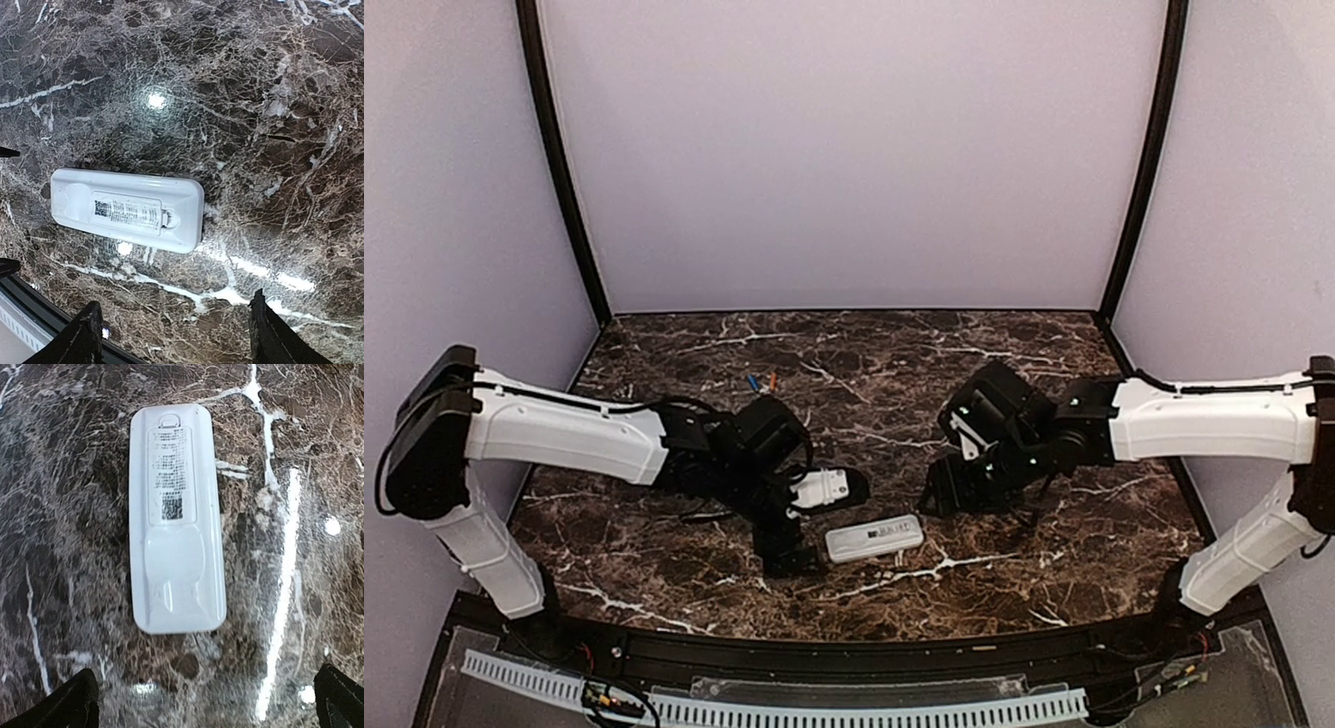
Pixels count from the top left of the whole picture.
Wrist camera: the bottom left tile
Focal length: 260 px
> Tell me how far the end effector's fingertips are from the remote at pixel (176, 519). Tell me briefly.
Roughly 7.8 centimetres.
